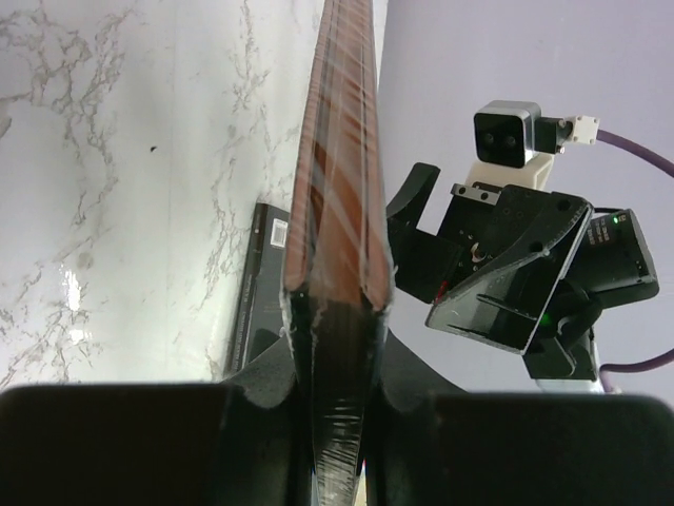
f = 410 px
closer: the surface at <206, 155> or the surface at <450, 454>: surface at <450, 454>
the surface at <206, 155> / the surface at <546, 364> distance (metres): 0.367
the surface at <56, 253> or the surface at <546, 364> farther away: surface at <546, 364>
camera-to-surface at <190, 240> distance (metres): 0.392
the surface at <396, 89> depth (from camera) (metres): 0.814
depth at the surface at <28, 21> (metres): 0.240
